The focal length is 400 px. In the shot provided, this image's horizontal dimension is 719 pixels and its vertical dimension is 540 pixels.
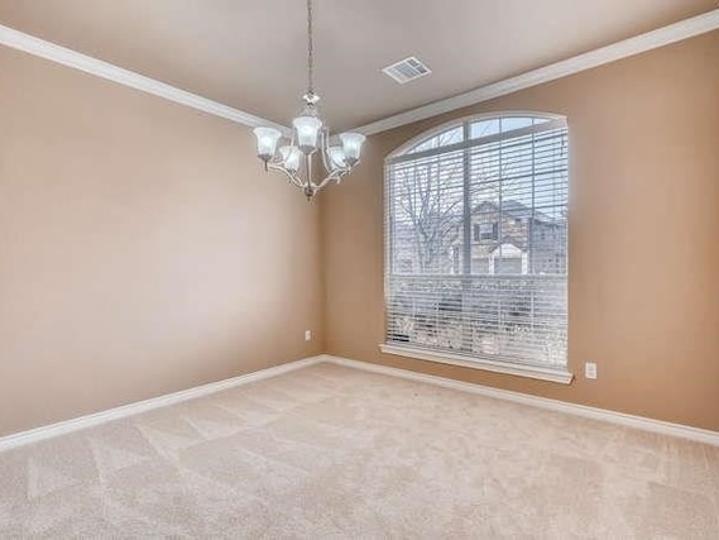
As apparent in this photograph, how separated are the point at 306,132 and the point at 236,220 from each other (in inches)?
83.6

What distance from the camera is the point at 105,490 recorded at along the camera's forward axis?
2.13 metres

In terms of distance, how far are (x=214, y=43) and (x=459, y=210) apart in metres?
2.51

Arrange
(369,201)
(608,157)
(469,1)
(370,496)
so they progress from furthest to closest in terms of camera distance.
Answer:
(369,201), (608,157), (469,1), (370,496)

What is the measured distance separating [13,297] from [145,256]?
0.92 metres

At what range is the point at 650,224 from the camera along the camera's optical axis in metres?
2.85

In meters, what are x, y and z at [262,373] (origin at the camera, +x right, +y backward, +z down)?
(-1.05, -4.31, 1.12)

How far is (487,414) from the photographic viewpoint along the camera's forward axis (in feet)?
10.5

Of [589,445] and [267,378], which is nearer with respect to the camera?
[589,445]

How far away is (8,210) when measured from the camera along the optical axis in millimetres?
2696

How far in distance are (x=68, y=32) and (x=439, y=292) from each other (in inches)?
142

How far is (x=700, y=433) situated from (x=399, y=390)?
2.24 meters

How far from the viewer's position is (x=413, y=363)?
13.9ft

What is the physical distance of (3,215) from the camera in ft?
8.78

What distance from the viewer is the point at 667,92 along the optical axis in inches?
109

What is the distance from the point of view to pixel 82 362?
9.93 feet

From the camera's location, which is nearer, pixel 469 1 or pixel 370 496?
pixel 370 496

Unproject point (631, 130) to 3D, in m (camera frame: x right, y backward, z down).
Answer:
(1.99, -2.91, -1.02)

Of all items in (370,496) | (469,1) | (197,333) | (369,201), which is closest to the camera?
(370,496)

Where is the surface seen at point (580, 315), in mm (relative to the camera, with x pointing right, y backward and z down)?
(1764, -3168, 362)

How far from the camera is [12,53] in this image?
2706 mm

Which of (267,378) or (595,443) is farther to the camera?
(267,378)

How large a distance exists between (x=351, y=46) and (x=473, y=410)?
9.80ft
